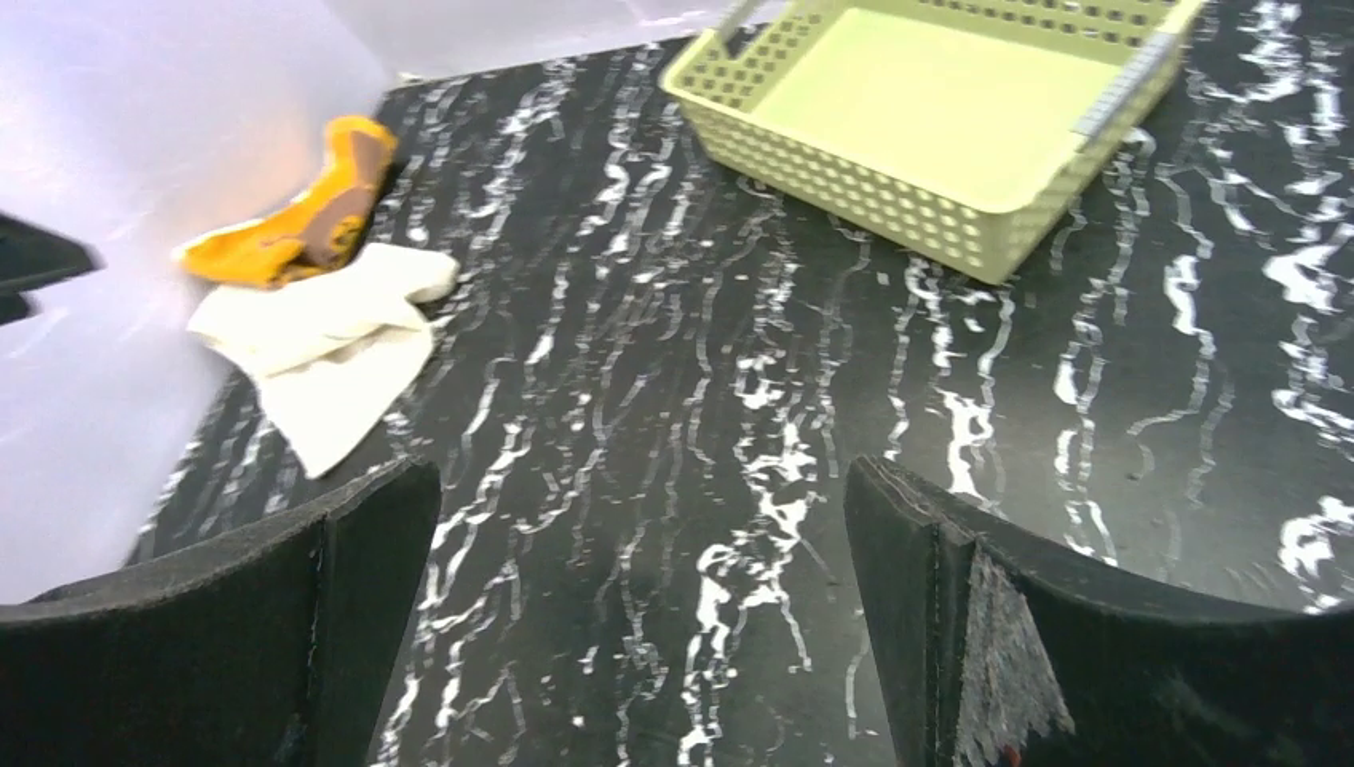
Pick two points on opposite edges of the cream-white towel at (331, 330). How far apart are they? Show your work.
Actual size ≈ 21.4 cm
Edge pixels: (257, 391), (430, 251)
Size in pixels = √((430 − 257)² + (391 − 251)²) = 223 px
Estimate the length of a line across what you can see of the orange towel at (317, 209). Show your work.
Actual size ≈ 22.7 cm
Edge pixels: (230, 282), (395, 145)
Size in pixels = √((395 − 230)² + (282 − 145)²) = 214 px
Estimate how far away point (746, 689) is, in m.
0.379
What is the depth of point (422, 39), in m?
0.816
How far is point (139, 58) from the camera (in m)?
0.641
